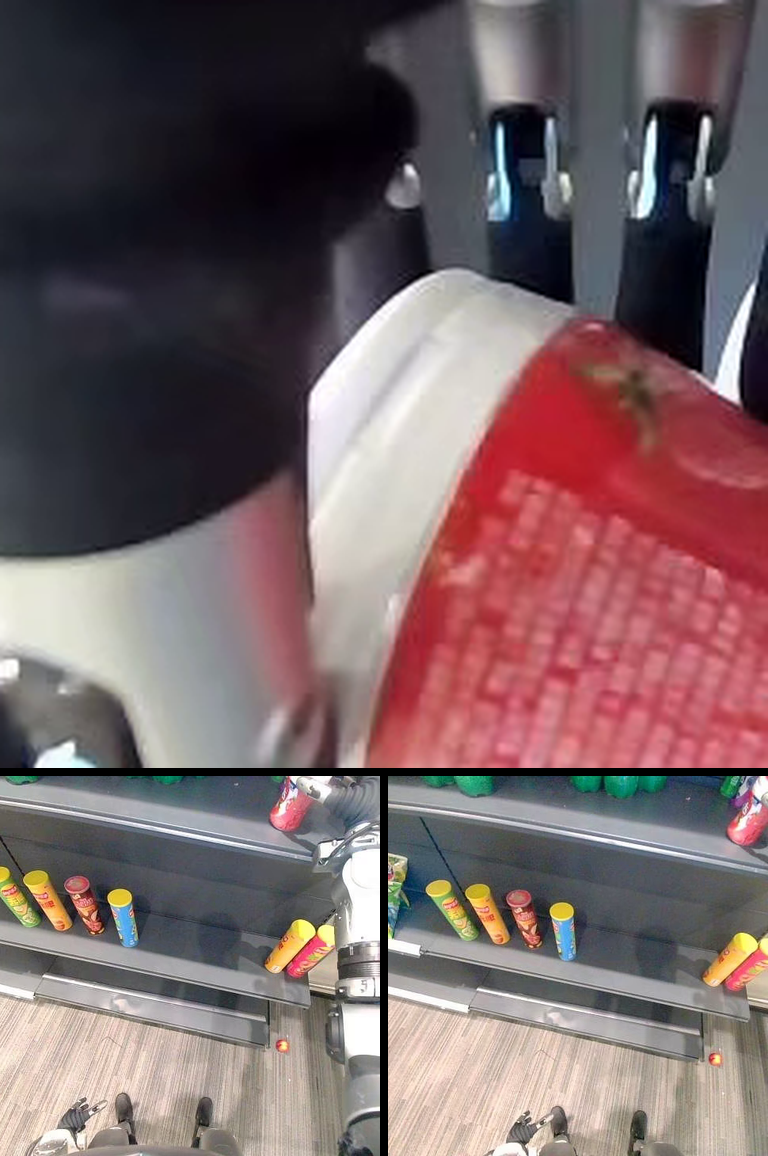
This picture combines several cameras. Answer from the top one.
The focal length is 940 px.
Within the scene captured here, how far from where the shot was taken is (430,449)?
99 mm

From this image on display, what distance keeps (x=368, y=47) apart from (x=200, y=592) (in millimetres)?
41

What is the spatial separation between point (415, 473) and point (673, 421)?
0.029 m

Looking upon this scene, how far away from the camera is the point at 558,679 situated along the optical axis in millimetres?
93

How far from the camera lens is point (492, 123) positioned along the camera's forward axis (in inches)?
5.70

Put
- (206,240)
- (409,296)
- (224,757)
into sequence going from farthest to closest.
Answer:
(409,296) → (224,757) → (206,240)

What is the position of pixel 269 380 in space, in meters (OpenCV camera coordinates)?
(-0.007, 0.000, 0.065)

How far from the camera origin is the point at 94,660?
0.249 ft

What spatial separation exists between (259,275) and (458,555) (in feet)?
0.154

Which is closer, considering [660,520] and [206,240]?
[206,240]

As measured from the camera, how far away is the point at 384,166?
0.197 feet

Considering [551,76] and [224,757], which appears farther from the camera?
[551,76]

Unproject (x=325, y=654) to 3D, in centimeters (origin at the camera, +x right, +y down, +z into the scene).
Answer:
(-0.5, 2.7, 9.7)

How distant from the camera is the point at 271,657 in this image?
81mm

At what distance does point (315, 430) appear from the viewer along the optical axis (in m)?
0.106

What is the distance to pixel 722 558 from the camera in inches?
3.67

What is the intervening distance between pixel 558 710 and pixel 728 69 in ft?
0.312

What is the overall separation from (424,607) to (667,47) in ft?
0.286

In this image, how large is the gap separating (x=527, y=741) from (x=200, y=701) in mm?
33

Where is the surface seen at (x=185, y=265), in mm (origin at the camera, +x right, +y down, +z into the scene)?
(-11, -7, 56)

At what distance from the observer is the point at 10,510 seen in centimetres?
6.6

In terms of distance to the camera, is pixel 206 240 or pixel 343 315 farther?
pixel 343 315

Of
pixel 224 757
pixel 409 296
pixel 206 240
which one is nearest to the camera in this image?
pixel 206 240
